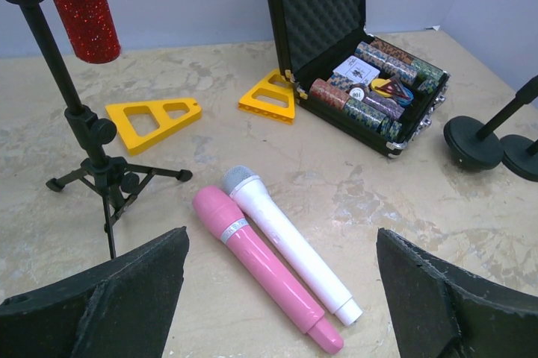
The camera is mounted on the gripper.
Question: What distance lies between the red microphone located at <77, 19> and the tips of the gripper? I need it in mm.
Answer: 262

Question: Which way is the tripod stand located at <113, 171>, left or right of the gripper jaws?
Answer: left

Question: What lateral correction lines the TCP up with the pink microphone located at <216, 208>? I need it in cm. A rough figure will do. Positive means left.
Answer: 9

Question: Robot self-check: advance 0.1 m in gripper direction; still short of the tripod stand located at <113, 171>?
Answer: Yes

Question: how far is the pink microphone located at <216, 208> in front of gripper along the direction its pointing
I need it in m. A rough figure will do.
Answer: 0.14

